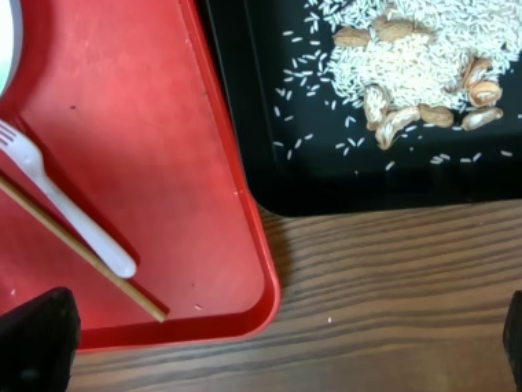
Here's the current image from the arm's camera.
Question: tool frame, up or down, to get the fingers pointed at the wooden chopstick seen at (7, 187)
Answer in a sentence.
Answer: In the gripper's frame, the vertical direction toward the wooden chopstick seen at (7, 187) is down.

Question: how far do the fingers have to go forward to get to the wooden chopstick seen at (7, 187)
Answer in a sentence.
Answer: Measured along the approach axis, the fingertips are short of the wooden chopstick seen at (7, 187) by 9.0 in.

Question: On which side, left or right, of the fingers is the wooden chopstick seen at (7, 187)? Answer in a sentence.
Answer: Aligning the TCP with the wooden chopstick seen at (7, 187) requires a shift to the left.

